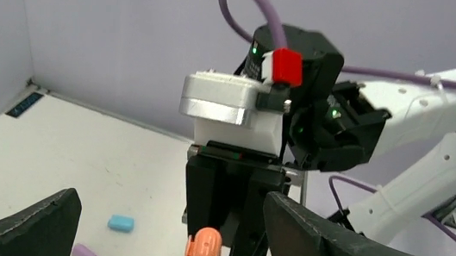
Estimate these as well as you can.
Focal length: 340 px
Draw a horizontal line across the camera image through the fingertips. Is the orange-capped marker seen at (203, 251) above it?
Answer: No.
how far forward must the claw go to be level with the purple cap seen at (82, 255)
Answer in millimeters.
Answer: 143 millimeters.
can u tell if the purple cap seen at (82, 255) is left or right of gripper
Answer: Left.
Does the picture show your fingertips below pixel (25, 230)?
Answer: No.
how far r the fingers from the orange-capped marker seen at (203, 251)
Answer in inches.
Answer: 1.5 inches.
